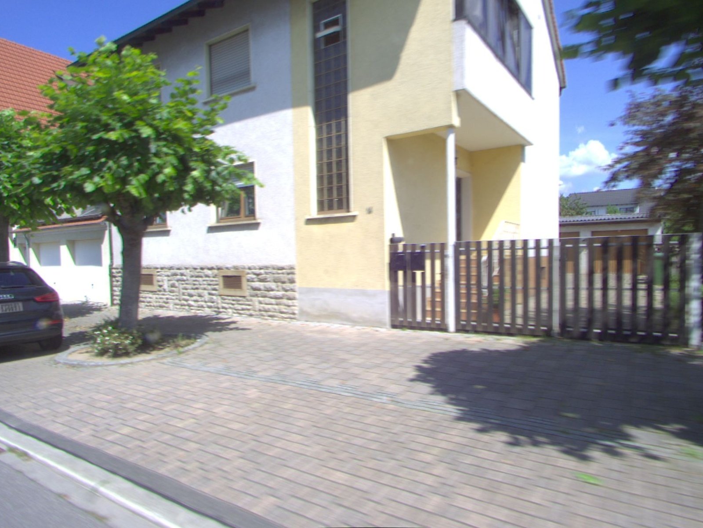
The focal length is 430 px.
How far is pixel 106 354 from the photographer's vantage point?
7294 mm

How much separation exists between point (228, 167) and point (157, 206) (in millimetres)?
1399

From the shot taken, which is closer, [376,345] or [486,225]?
[376,345]

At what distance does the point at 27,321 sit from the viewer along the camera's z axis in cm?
716

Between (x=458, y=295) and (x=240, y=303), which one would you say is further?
(x=240, y=303)

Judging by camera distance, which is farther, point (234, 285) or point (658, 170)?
point (234, 285)

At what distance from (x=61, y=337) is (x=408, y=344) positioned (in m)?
6.27

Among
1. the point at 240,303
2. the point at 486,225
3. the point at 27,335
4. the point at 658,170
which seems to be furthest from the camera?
the point at 486,225

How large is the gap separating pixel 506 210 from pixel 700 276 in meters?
5.92

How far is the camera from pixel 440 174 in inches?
405

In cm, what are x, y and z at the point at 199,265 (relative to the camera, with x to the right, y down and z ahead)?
(-403, 4, 1165)

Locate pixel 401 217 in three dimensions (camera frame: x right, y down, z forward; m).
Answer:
(1.04, -0.90, 8.77)

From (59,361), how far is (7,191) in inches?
175

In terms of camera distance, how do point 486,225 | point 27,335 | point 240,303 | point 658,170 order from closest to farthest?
1. point 658,170
2. point 27,335
3. point 240,303
4. point 486,225

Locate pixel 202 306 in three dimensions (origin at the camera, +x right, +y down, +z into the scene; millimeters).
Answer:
(-3962, 1107, 11667)

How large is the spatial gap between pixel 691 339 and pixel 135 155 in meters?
8.14

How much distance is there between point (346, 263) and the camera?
8.90m

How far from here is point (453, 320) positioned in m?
7.65

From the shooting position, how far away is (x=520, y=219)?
11.2 m

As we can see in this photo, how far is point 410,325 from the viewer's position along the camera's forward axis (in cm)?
816

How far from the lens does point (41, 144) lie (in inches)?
233

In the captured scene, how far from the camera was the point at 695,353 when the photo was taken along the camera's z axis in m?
5.61

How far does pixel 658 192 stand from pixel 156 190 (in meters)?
7.23
